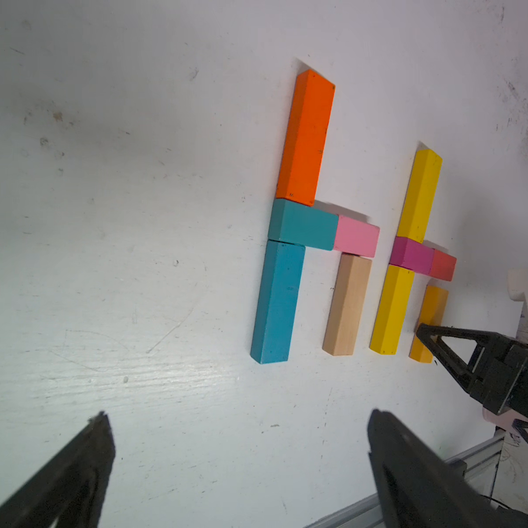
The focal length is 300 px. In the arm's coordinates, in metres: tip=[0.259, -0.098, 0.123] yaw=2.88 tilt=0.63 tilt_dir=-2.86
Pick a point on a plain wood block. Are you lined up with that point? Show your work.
Plain wood block: at (354, 266)
Spot straight below the gripper: (153, 317)
Offset right in the image ≈ 0.180 m
Offset up in the image ≈ 0.015 m
Image right, in the arm's axes = (cos(yaw), sin(yaw)) = (cos(2.88), sin(2.88)) = (-0.966, 0.259)
Image up, in the arm's axes = (-sin(yaw), cos(yaw)) = (-0.259, -0.966)
Move = offset right × image right + offset up × image up = 0.180 × (-0.966, 0.259) + 0.015 × (-0.259, -0.966) = (-0.178, 0.032) m
Goal = tip + move = (0.259, -0.098) + (-0.178, 0.032) = (0.081, -0.066) m
Distance to move = √((-0.178)² + 0.032²) = 0.181 m
Lined up (within 0.02 m)? 0.181 ≥ 0.02, so no
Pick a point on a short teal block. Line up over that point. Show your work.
Short teal block: at (305, 226)
Spot straight below the gripper: (153, 317)
Offset right in the image ≈ 0.116 m
Offset up in the image ≈ 0.052 m
Image right, in the arm's axes = (cos(yaw), sin(yaw)) = (cos(2.88), sin(2.88)) = (-0.966, 0.259)
Image up, in the arm's axes = (-sin(yaw), cos(yaw)) = (-0.259, -0.966)
Move = offset right × image right + offset up × image up = 0.116 × (-0.966, 0.259) + 0.052 × (-0.259, -0.966) = (-0.126, -0.020) m
Goal = tip + move = (0.259, -0.098) + (-0.126, -0.020) = (0.133, -0.118) m
Distance to move = √((-0.126)² + (-0.020)²) = 0.128 m
Lined up before moving (within 0.02 m)? 0.128 ≥ 0.02, so no
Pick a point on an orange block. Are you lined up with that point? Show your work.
Orange block: at (313, 89)
Spot straight below the gripper: (153, 317)
Offset right in the image ≈ 0.120 m
Offset up in the image ≈ 0.146 m
Image right, in the arm's axes = (cos(yaw), sin(yaw)) = (cos(2.88), sin(2.88)) = (-0.966, 0.259)
Image up, in the arm's axes = (-sin(yaw), cos(yaw)) = (-0.259, -0.966)
Move = offset right × image right + offset up × image up = 0.120 × (-0.966, 0.259) + 0.146 × (-0.259, -0.966) = (-0.154, -0.110) m
Goal = tip + move = (0.259, -0.098) + (-0.154, -0.110) = (0.105, -0.208) m
Distance to move = √((-0.154)² + (-0.110)²) = 0.189 m
Lined up (within 0.02 m)? 0.189 ≥ 0.02, so no
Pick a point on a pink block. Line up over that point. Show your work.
Pink block: at (357, 235)
Spot straight below the gripper: (153, 317)
Offset right in the image ≈ 0.180 m
Offset up in the image ≈ 0.042 m
Image right, in the arm's axes = (cos(yaw), sin(yaw)) = (cos(2.88), sin(2.88)) = (-0.966, 0.259)
Image up, in the arm's axes = (-sin(yaw), cos(yaw)) = (-0.259, -0.966)
Move = offset right × image right + offset up × image up = 0.180 × (-0.966, 0.259) + 0.042 × (-0.259, -0.966) = (-0.185, 0.006) m
Goal = tip + move = (0.259, -0.098) + (-0.185, 0.006) = (0.074, -0.092) m
Distance to move = √((-0.185)² + 0.006²) = 0.185 m
Lined up before moving (within 0.02 m)? 0.185 ≥ 0.02, so no
